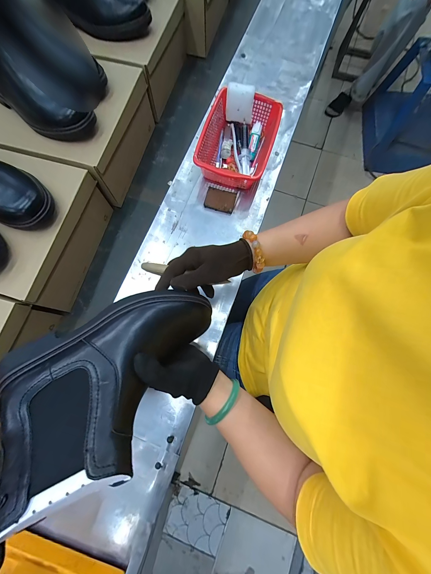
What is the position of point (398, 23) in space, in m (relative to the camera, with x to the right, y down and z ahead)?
(0.861, -1.250, 1.093)

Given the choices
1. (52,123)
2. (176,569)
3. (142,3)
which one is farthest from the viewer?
(176,569)

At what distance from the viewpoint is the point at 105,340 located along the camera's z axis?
262mm

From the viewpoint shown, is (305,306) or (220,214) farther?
(220,214)

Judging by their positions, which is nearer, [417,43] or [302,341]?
[302,341]

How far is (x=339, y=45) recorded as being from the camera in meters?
1.688

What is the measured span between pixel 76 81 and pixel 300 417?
628mm

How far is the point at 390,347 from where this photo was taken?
181 mm

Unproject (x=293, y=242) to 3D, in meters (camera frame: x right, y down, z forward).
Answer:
(0.111, -0.065, 0.334)

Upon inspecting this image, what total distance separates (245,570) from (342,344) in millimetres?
1397

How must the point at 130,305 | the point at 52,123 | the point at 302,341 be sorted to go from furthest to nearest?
the point at 52,123 > the point at 130,305 > the point at 302,341

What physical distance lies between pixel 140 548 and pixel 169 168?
74.9 cm

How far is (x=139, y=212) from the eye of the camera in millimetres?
549

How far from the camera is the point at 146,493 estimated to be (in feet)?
1.326

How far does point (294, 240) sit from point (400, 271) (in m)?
0.152

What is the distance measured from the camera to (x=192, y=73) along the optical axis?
633 mm

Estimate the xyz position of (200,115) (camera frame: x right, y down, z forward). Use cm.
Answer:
(-4.3, -47.8, 63.2)

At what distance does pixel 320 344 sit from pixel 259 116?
555mm

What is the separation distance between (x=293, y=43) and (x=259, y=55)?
0.112 metres

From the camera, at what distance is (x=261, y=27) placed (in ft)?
2.216

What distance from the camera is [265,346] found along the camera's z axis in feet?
1.298

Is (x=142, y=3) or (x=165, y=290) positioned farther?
(x=142, y=3)

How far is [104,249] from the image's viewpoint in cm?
51.2
